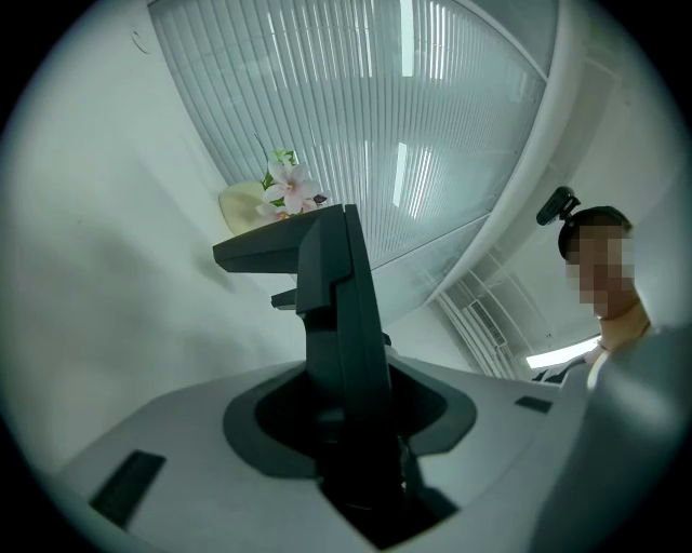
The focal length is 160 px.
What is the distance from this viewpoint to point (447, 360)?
2380mm

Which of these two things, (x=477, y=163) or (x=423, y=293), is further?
(x=423, y=293)

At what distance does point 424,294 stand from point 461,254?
32.61 inches

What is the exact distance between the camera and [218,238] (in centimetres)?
18.9

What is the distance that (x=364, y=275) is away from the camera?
86 mm

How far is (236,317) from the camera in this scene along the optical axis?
0.163 meters

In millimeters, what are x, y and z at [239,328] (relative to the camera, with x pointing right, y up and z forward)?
(-118, -58, 158)

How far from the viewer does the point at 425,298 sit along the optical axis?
8.334ft

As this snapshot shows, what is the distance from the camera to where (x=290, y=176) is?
0.184 m

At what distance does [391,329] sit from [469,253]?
5.584 ft

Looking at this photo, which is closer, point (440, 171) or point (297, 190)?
point (297, 190)

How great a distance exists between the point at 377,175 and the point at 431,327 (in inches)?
114.00

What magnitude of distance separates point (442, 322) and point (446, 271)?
138.1cm

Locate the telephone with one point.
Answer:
(336, 324)

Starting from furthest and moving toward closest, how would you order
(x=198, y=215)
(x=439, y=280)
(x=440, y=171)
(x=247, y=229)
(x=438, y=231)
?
(x=439, y=280)
(x=438, y=231)
(x=440, y=171)
(x=247, y=229)
(x=198, y=215)

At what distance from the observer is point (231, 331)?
0.143 m

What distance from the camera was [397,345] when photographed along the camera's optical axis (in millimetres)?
2531

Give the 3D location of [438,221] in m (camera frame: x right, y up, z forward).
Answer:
(0.527, 0.312, 0.832)
